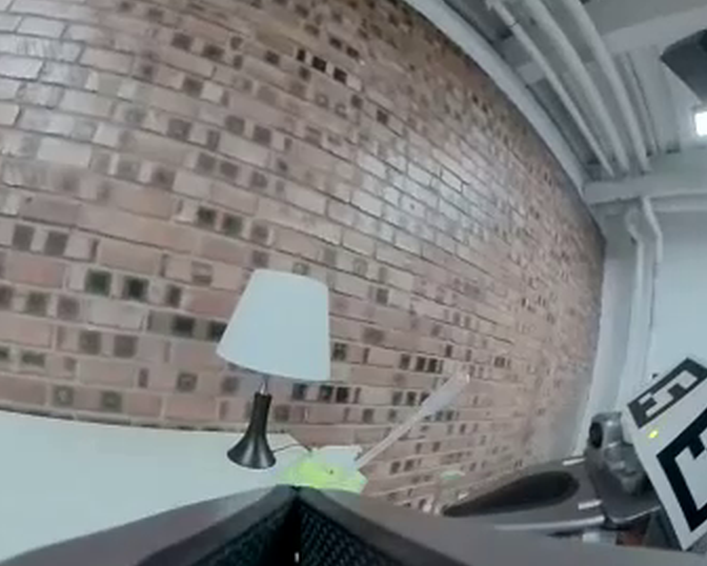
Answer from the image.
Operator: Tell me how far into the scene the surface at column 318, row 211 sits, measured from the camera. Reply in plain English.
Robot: The depth is 82.0 centimeters.
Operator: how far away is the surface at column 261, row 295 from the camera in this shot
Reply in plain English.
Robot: 51.2 centimeters, roughly.
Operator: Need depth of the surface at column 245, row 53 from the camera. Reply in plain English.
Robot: Roughly 71.0 centimeters from the viewpoint.
